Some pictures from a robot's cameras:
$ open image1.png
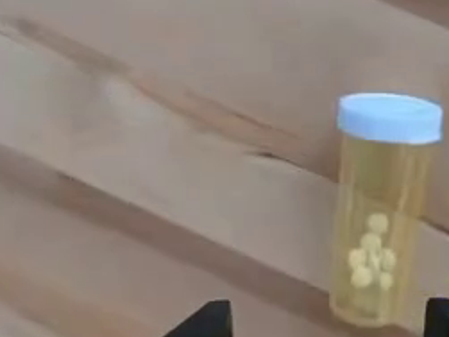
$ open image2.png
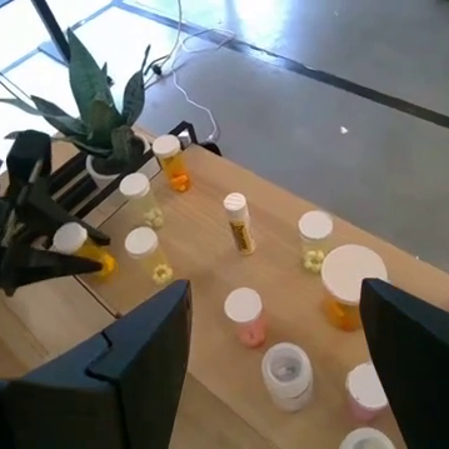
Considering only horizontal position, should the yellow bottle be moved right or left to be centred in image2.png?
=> Right.
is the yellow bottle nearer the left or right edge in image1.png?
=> Right.
